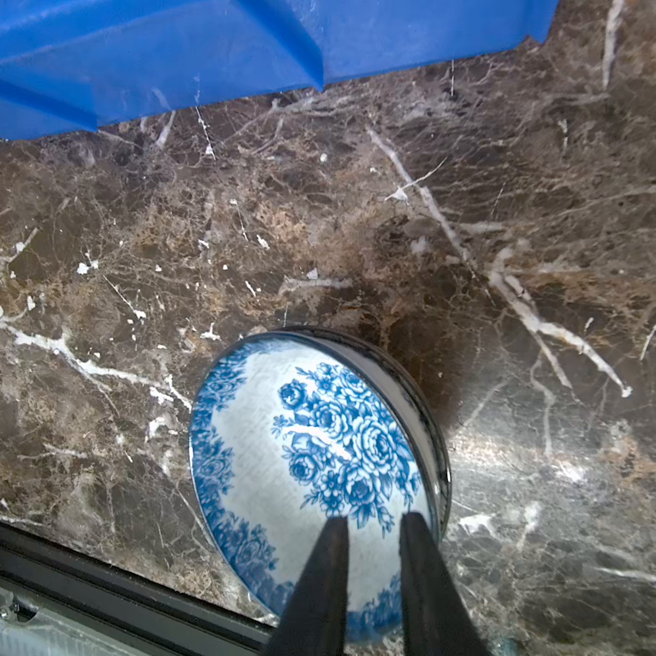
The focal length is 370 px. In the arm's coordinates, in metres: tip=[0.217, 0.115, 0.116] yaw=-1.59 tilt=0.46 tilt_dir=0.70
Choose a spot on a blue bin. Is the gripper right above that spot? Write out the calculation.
Blue bin: at (278, 42)
Going straight down, the gripper lands at: (433, 400)
Error right in the image: about -0.053 m
Error up in the image: about 0.144 m
Image right, in the arm's axes = (cos(yaw), sin(yaw)) = (cos(-1.59), sin(-1.59)) = (-0.019, -1.000)
Image up, in the arm's axes = (-sin(yaw), cos(yaw)) = (1.000, -0.019)
Move = error right * image right + error up * image up = -0.053 * (-0.019, -1.000) + 0.144 * (1.000, -0.019) = (0.145, 0.050) m
New position = tip + move = (0.217, 0.115) + (0.145, 0.050) = (0.362, 0.165) m
Length of the move = sqrt(0.145^2 + 0.050^2) = 0.153 m
Lined up (within 0.02 m)? 0.153 >= 0.02, so no
